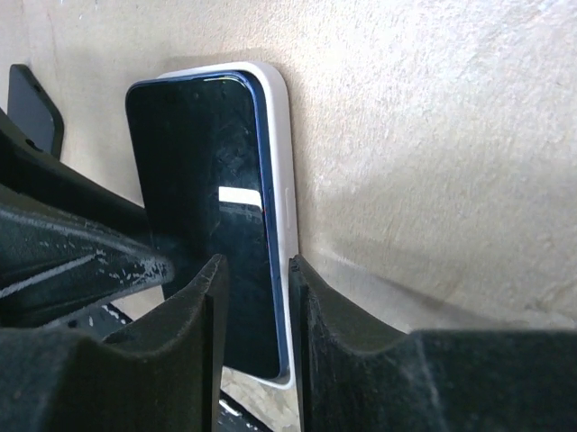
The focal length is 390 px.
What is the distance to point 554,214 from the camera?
11.1 cm

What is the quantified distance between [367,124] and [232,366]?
136 mm

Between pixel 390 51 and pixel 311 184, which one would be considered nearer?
pixel 390 51

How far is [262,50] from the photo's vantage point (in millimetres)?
152

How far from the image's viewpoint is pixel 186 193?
0.18 metres

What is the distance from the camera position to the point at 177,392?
60 mm

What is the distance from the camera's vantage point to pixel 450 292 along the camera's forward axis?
135 mm

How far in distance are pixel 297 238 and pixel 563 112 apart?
9.8 centimetres

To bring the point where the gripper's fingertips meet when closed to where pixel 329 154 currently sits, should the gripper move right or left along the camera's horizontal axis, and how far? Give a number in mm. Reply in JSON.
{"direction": "right", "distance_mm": 27}

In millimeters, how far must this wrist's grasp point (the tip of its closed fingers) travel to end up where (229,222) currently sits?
27

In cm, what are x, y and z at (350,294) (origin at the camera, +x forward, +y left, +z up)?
(16.1, -2.5, -3.2)

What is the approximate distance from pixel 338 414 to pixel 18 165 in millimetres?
177

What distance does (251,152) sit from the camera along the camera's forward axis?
0.491ft

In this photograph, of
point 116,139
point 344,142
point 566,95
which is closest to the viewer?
point 566,95

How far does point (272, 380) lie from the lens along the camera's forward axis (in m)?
0.19

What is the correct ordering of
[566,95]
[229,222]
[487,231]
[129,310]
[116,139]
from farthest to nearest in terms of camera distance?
[129,310] > [116,139] > [229,222] > [487,231] > [566,95]

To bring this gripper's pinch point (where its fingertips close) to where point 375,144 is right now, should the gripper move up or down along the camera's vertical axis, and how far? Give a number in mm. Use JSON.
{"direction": "up", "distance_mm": 42}

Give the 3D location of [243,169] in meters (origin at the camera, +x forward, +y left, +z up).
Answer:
(0.154, 0.018, 0.018)

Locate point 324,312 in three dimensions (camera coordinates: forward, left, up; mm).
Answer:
(89, -8, -22)

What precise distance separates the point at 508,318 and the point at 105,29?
0.23 meters

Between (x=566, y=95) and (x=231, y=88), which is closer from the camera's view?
(x=566, y=95)

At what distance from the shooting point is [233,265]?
17.4cm

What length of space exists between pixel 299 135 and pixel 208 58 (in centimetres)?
5.7

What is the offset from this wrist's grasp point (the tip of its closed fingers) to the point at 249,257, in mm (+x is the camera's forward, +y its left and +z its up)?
(18, 5, 0)

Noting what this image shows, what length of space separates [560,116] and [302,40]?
0.08 meters

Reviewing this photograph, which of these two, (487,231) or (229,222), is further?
(229,222)

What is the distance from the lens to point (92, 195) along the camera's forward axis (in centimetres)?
18.4
